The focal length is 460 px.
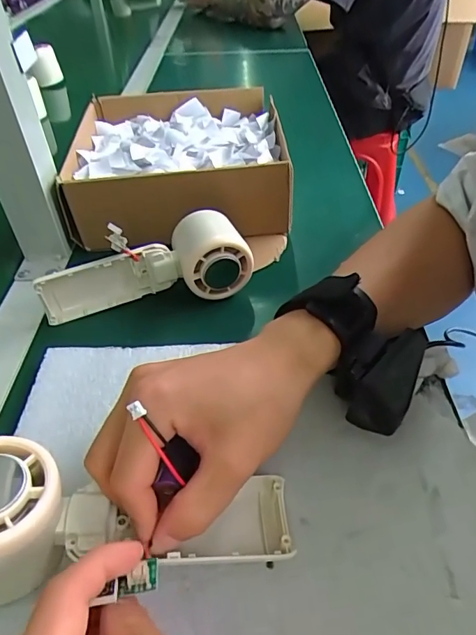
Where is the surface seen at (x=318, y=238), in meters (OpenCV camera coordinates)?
(0.077, -0.075, 0.438)

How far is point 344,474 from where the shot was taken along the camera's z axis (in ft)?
0.856

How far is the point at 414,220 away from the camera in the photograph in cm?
34.3

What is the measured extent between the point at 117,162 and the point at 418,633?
411mm

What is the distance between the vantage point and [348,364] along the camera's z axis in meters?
0.269

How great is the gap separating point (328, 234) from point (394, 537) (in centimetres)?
28.5

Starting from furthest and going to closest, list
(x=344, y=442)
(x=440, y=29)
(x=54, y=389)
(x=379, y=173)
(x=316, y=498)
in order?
(x=379, y=173) → (x=440, y=29) → (x=54, y=389) → (x=344, y=442) → (x=316, y=498)

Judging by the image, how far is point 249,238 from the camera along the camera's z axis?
43.3 cm

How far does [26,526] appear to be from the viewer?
0.626 feet

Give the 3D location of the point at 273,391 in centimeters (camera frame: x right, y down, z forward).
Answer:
(1.7, 3.6, 22.2)

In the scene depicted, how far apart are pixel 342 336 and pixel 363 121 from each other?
3.779 feet

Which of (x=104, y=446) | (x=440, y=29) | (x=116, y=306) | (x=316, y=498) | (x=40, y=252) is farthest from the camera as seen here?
(x=440, y=29)

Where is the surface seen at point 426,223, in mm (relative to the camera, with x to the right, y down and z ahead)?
(137, -68, 334)

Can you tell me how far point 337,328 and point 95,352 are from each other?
17.1 centimetres

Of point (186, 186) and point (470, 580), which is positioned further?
point (186, 186)

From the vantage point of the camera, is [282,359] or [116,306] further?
[116,306]

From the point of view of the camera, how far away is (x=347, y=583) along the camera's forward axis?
0.219 meters

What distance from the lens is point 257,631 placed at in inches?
8.13

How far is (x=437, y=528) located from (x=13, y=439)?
0.214m

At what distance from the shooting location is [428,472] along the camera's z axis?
257 millimetres

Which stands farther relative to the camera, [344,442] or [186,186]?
[186,186]

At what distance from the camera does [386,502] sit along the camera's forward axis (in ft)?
0.811

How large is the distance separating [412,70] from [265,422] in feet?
4.236
